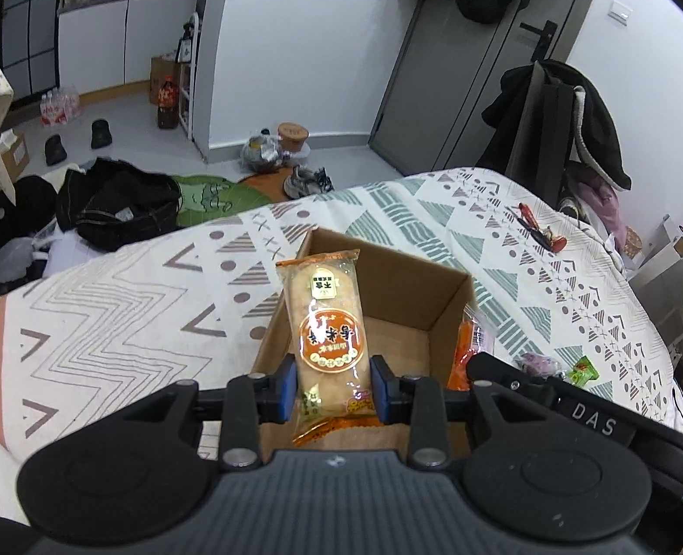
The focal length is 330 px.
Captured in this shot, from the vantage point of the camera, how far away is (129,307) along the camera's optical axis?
0.900ft

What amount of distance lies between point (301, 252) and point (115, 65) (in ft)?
7.676

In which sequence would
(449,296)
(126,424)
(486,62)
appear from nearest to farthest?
(126,424) < (449,296) < (486,62)

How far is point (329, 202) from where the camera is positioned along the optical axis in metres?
0.468

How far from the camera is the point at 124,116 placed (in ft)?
4.599

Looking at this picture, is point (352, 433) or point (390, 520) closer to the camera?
point (390, 520)

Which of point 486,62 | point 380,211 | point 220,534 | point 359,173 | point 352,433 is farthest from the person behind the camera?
point 359,173

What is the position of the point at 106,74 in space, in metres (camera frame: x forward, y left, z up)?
(1.422, 1.565, 1.383)

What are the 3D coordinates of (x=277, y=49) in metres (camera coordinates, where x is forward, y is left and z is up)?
(1.039, 0.249, 0.906)

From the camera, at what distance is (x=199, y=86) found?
109.7 centimetres

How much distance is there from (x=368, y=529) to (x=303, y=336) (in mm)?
106

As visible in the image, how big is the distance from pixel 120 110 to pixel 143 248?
185.3 cm

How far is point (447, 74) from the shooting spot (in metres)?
1.221

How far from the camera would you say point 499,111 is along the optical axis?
0.838 meters

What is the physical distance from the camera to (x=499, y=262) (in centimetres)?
48.8

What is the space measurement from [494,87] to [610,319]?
3.489ft

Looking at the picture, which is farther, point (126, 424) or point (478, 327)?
point (478, 327)

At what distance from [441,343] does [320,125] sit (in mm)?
1443

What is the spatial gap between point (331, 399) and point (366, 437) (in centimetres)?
15.2

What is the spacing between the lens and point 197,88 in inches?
44.21

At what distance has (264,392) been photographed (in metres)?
0.098

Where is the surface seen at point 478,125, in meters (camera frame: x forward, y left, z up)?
(1.206, -0.592, 0.660)

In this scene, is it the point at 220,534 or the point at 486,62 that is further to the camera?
the point at 486,62
